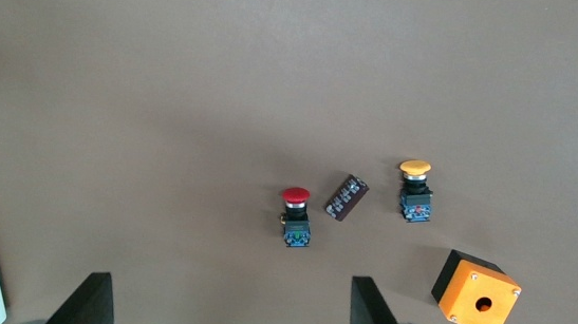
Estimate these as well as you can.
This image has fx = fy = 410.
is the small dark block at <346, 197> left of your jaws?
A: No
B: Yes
A

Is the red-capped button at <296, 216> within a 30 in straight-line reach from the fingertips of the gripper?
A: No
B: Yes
B

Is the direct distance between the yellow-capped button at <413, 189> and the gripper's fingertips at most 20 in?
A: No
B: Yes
B

